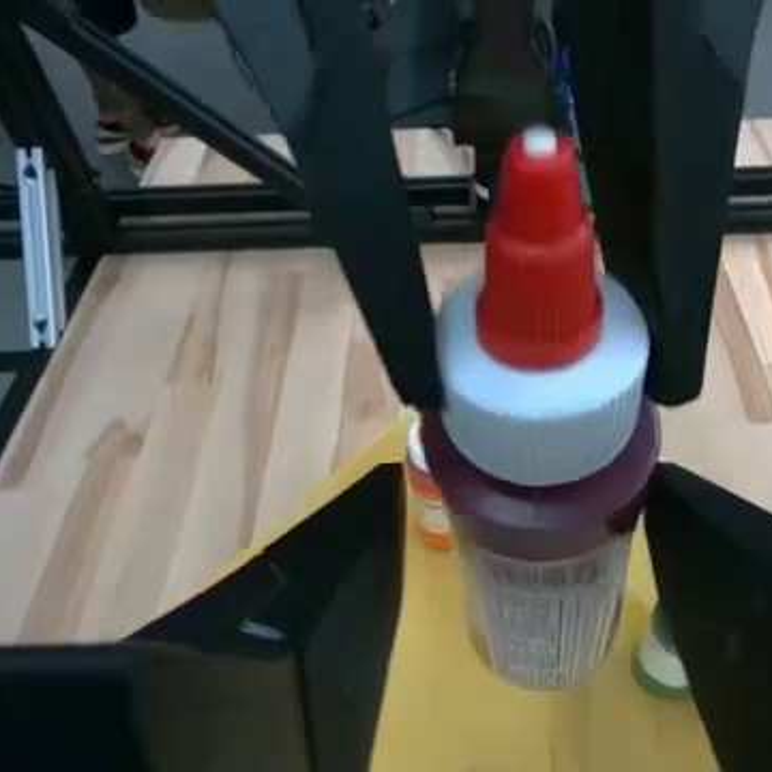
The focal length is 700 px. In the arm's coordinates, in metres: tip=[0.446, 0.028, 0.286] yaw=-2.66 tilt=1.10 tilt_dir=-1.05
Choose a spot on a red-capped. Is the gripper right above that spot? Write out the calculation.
Red-capped: pixel (541, 292)
Spot straight below the gripper: (539, 501)
Offset right in the image: about 0.000 m
Offset up in the image: about -0.004 m
Image right, in the arm's axes = (cos(yaw), sin(yaw)) = (cos(-2.66), sin(-2.66)) = (-0.886, -0.463)
Image up, in the arm's axes = (-sin(yaw), cos(yaw)) = (0.463, -0.886)
Move = offset right * image right + offset up * image up = 0.000 * (-0.886, -0.463) + (-0.004) * (0.463, -0.886) = (-0.002, 0.004) m
Goal = tip + move = (0.446, 0.028) + (-0.002, 0.004) = (0.444, 0.032) m
Distance to move = sqrt((-0.002)^2 + 0.004^2) = 0.004 m
Lined up (within 0.02 m)? 0.004 < 0.02, so yes
